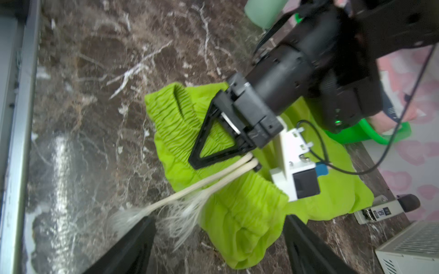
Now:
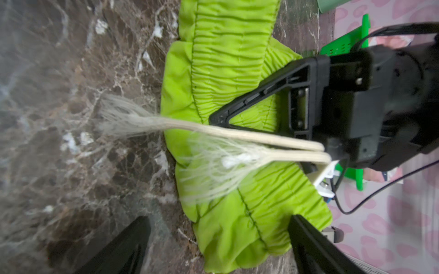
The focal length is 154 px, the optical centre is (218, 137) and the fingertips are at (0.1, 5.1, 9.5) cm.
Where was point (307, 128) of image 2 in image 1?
[240, 132]
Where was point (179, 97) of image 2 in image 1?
[167, 160]
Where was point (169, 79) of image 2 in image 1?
[159, 153]
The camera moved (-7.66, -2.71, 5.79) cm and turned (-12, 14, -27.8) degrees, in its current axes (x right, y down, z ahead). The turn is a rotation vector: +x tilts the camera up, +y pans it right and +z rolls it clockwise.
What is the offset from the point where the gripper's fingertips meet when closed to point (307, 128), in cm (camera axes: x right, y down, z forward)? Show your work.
In image 1: (240, 132)
Lens distortion: small
Without the rotation = (240, 132) rotated by (12, -14, 27.8) degrees = (211, 102)
Shift in x = 211 - 307 = -96 px
Pixels from centre = 211 - 218 = -7 px
Depth = (focal length * move right - pixels from centre * move ahead) / shift = (154 * (-7.66) - (-7) * 5.79) / (-96) = (-1179.64 - (-40.53)) / (-96) = -1139.11 / (-96) = 11.9 cm
Right of the camera = (x - centre x) * depth / focal length = (307 - 218) * 11.9 / 154 = 6.9 cm
Down from the camera = (y - centre y) * depth / focal length = (128 - 137) * 11.9 / 154 = -0.7 cm
Offset = (right, down, depth) - fingertips = (6.9, -0.7, 11.9) - (0.1, 5.1, 9.5) = (6.8, -5.8, 2.4) cm
Between the fingers? no
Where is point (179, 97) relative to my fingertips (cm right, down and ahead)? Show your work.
In image 1: (167, 160)
Lens distortion: small
Without the rotation = (167, 160) rotated by (12, -14, 27.8) degrees = (124, 90)
Shift in x = 124 - 179 = -55 px
Pixels from centre = 124 - 218 = -94 px
Depth = (focal length * move right - pixels from centre * move ahead) / shift = (154 * (-7.66) - (-94) * 5.79) / (-55) = (-1179.64 - (-544.26)) / (-55) = -635.38 / (-55) = 11.6 cm
Right of the camera: about -2.9 cm
Down from the camera: about -2.8 cm
Offset = (right, down, depth) - fingertips = (-2.9, -2.8, 11.6) - (0.1, 5.1, 9.5) = (-3.0, -7.9, 2.1) cm
Between the fingers? no
